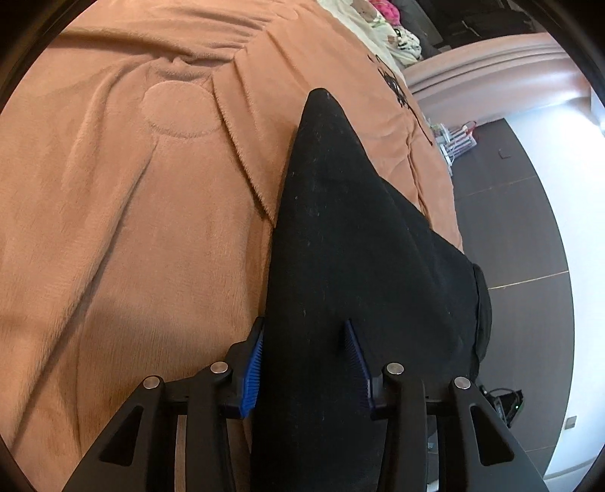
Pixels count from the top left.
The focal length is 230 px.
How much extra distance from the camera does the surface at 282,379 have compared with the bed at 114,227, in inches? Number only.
1.1
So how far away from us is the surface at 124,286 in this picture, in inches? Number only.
2.8
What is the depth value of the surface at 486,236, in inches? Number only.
44.2
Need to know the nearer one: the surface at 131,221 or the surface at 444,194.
surface at 131,221
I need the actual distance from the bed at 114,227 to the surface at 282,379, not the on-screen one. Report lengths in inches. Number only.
3.8
